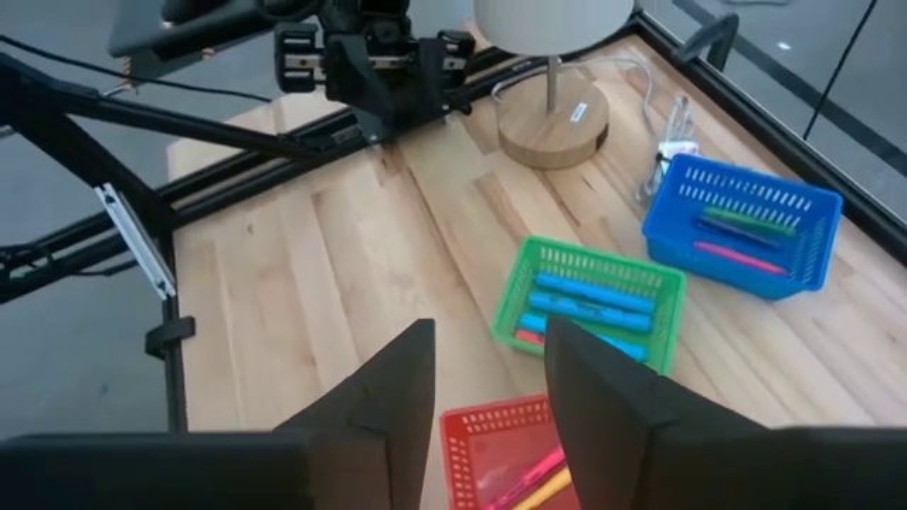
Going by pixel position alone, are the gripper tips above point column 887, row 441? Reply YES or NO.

YES

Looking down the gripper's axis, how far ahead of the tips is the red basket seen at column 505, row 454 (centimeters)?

22.9

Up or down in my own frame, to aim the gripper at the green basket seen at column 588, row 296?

down

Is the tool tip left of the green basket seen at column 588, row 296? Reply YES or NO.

YES

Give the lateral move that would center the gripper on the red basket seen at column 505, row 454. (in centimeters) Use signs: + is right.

+4.0

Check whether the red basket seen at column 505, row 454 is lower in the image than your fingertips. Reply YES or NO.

YES

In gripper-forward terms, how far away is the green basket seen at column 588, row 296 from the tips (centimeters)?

32.5

